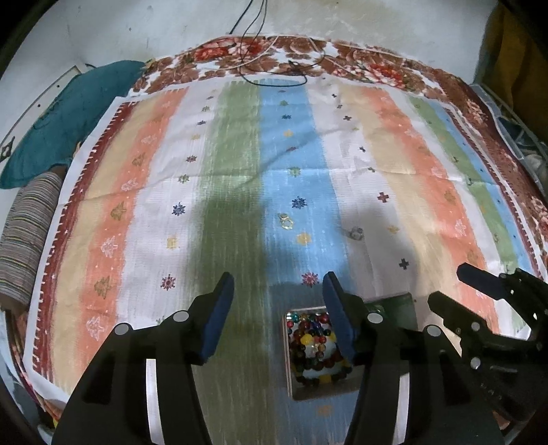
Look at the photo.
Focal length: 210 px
The depth of pixel (218, 191) is 12.6 in.
Of pixel (390, 114) and pixel (350, 188), the shallower in depth is pixel (350, 188).
The distance between the camera and pixel (171, 295) comes out to 9.3 in.
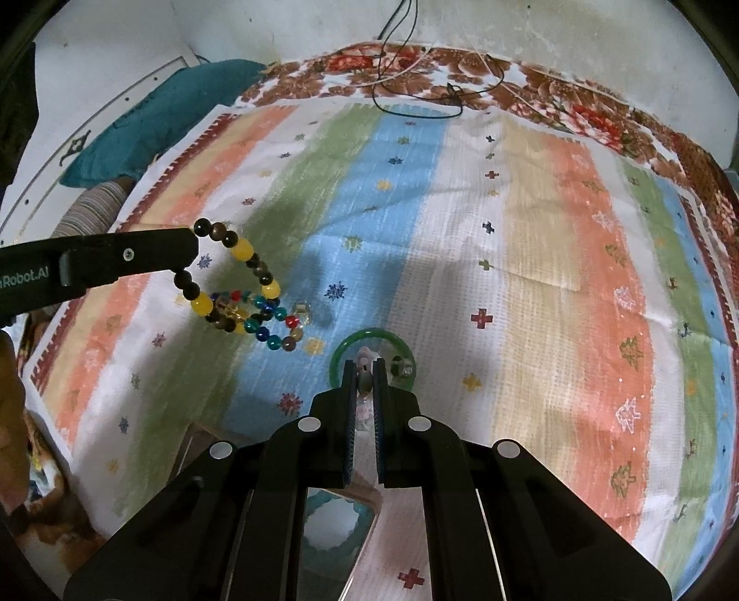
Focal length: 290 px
The depth of pixel (372, 232) is 12.1 in.
Of pixel (154, 196) and pixel (468, 277), the shallower in depth is pixel (468, 277).
The distance between the camera and pixel (400, 408) comes out to 3.5 in.
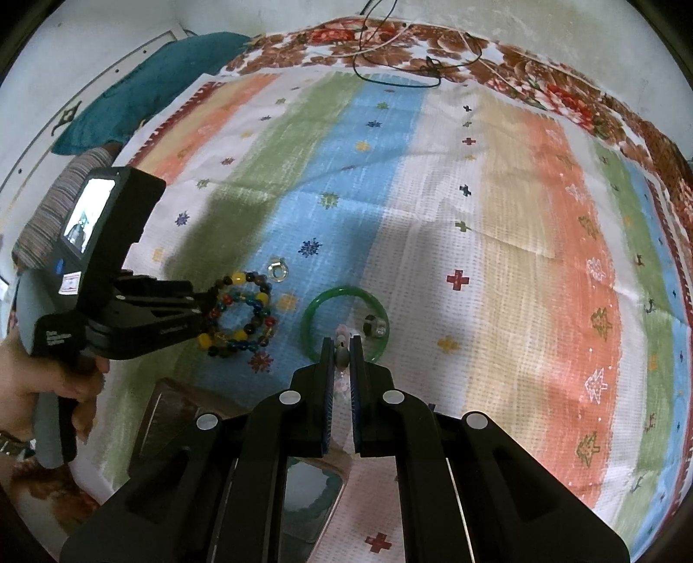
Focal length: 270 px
The depth of pixel (273, 286) is 9.5 in.
Of pixel (536, 270) and pixel (385, 87), the shallower in depth is pixel (536, 270).
The distance between the camera and pixel (173, 313) comes out to 5.8 in.
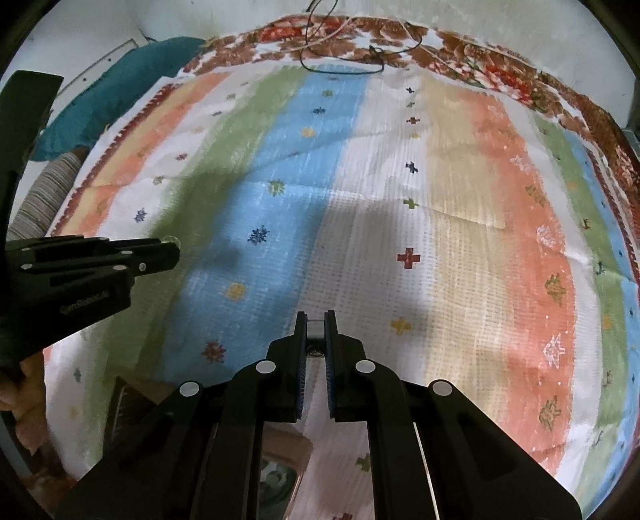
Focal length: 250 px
The depth of pixel (125, 242) is 4.9 in.
Of pixel (299, 119) and pixel (400, 402), the shallower in depth is pixel (400, 402).
The distance between the camera and pixel (153, 334) comes out to 7.5 in.
